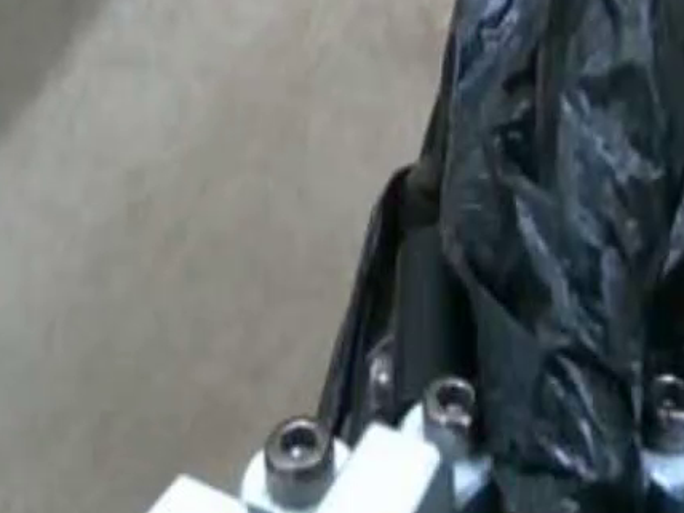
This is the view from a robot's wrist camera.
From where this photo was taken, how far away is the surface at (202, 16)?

57.4 centimetres.

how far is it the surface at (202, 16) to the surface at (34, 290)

18.4 centimetres.

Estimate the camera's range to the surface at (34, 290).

49.9 centimetres.

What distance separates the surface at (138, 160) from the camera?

53.2 centimetres.

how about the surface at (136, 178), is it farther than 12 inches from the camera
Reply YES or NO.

YES.

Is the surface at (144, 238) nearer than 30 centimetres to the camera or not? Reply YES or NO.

NO.

